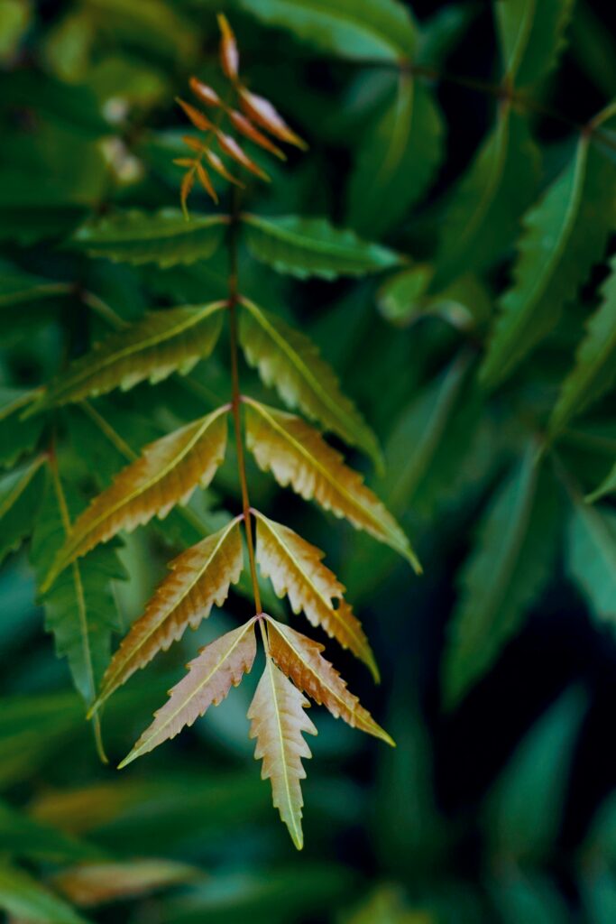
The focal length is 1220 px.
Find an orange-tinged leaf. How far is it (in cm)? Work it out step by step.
Position in the image: (281, 742)
Edges: (269, 657), (298, 849)
Size in pixels = √((298 - 269)² + (849 - 657)²) = 194 px
Physical size ≈ 4.3 cm
Depth = focal length · physical size / size in pixels = 1220 · 4.3 / 194 = 27.0 cm
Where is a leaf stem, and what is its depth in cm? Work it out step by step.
Position in the image: (236, 382)
Edges: (233, 189), (259, 614)
Size in pixels = √((259 - 233)² + (614 - 189)²) = 426 px
Physical size ≈ 11.9 cm
Depth = focal length · physical size / size in pixels = 1220 · 11.9 / 426 = 34.1 cm
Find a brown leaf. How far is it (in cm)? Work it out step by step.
Position in the image: (179, 605)
Edges: (90, 711), (240, 517)
Size in pixels = √((240 - 90)² + (711 - 517)²) = 245 px
Physical size ≈ 5.6 cm
Depth = focal length · physical size / size in pixels = 1220 · 5.6 / 245 = 27.9 cm
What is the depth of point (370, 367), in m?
0.473
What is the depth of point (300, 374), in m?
0.327
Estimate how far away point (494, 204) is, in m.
0.387
